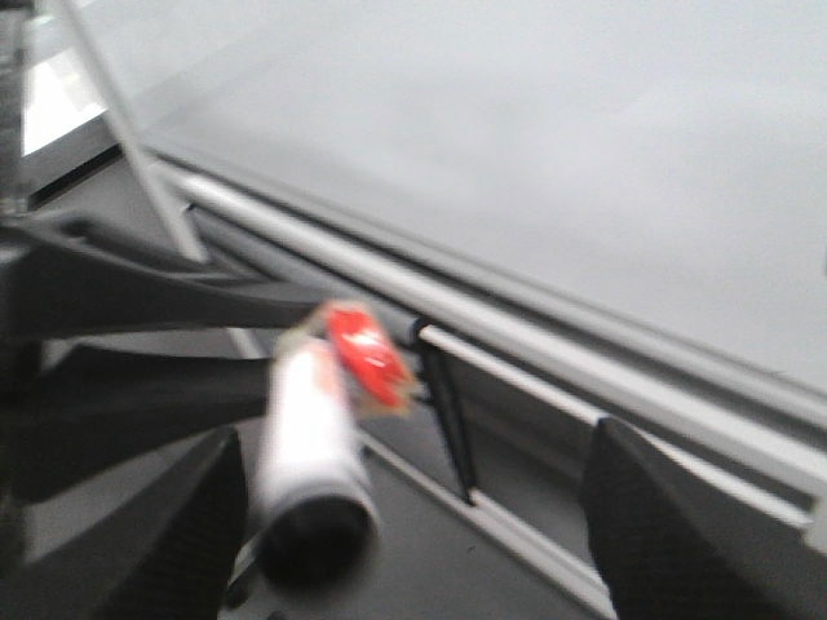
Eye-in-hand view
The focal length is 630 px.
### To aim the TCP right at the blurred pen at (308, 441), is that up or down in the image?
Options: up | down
up

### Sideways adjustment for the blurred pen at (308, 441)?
left by 0.017 m

